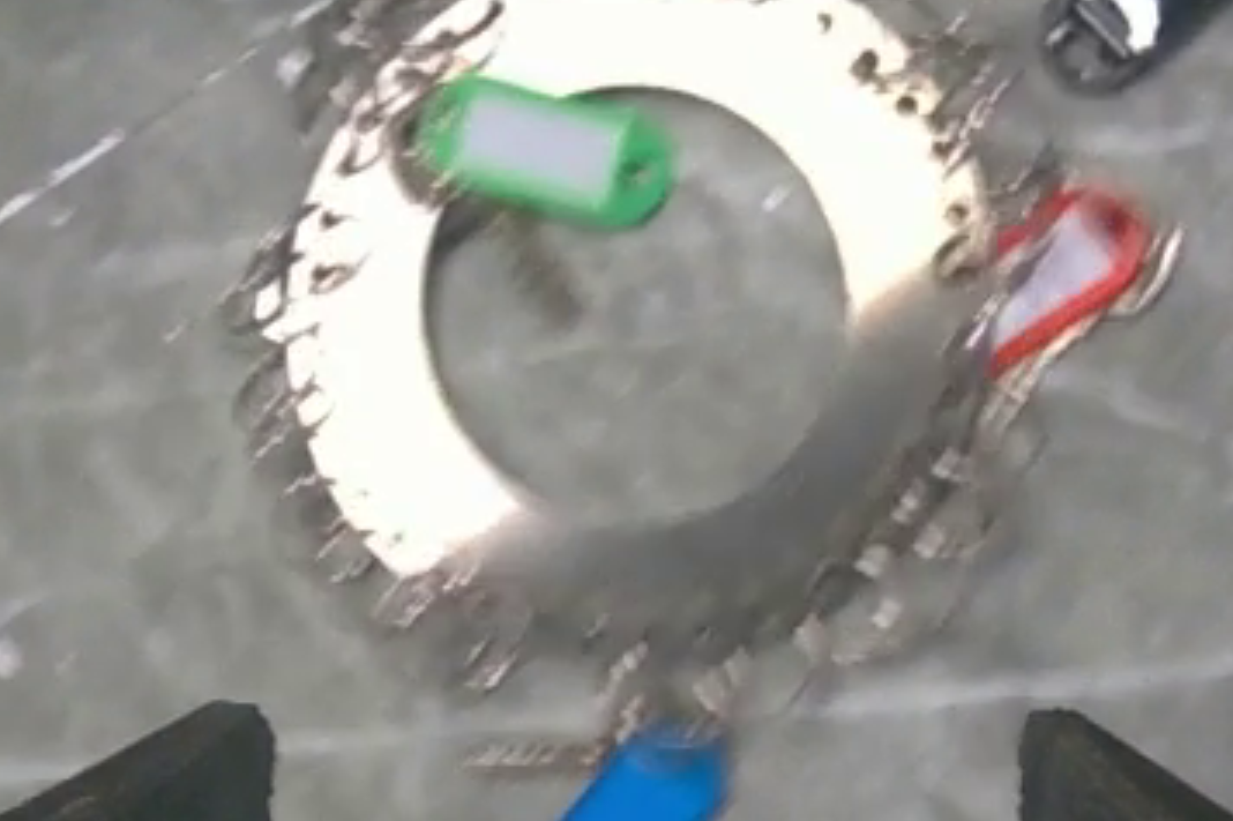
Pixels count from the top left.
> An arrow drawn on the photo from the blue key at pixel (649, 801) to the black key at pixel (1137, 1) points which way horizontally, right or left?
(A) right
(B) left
A
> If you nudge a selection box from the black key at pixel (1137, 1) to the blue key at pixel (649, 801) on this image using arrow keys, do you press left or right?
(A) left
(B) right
A
